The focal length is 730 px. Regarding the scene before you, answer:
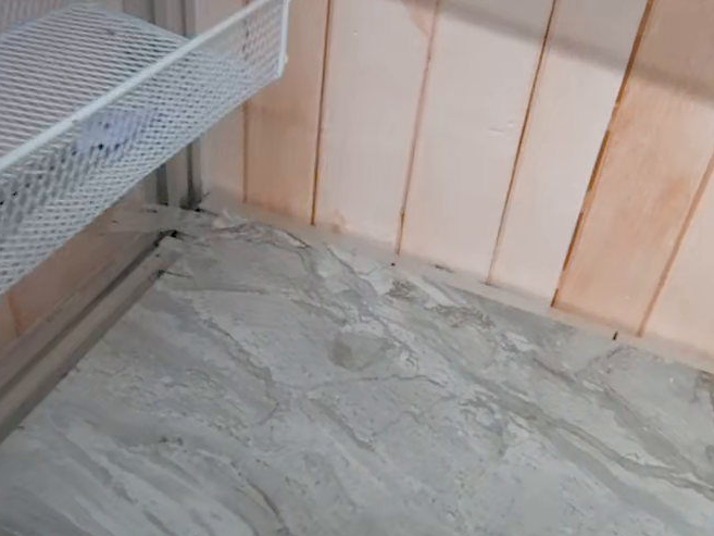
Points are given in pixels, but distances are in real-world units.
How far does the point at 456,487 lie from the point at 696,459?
145mm

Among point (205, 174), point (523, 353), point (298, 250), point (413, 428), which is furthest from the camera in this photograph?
point (205, 174)

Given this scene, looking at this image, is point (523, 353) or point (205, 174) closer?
point (523, 353)

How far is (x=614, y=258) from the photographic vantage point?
480mm

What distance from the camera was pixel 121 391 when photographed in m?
0.404

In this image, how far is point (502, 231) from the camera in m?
0.501

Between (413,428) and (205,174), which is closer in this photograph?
(413,428)

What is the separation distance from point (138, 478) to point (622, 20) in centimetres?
34.5

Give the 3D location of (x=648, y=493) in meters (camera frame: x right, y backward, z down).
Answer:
(0.159, -0.373, 0.115)

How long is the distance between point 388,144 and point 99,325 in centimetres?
20.8

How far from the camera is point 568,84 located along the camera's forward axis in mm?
438

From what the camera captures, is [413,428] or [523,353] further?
[523,353]

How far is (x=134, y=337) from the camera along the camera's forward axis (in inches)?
17.07

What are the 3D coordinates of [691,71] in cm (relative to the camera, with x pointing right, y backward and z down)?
(19.6, -40.7, -10.7)

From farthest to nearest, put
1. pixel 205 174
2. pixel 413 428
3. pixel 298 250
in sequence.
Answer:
pixel 205 174 > pixel 298 250 > pixel 413 428

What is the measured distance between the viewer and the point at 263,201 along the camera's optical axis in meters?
0.565

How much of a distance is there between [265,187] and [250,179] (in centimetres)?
1.2

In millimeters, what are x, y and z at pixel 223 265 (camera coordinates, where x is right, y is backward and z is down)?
(-81, -487, 0)

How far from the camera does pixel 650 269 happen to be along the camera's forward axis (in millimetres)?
473

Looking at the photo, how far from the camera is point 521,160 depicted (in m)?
0.472

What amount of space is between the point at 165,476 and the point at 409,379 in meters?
0.138

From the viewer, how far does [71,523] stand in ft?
1.128

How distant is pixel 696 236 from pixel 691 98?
87mm
